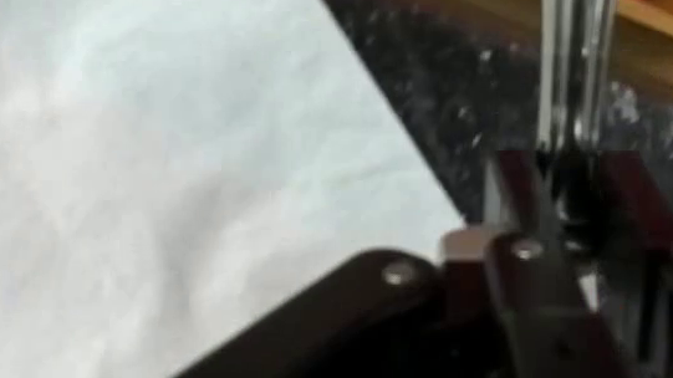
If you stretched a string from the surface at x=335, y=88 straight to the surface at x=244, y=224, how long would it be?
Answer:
My estimate is 42 millimeters.
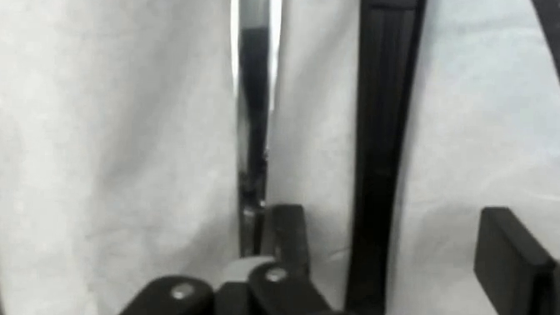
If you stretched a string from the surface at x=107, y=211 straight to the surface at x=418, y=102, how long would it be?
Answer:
My estimate is 86 millimeters.
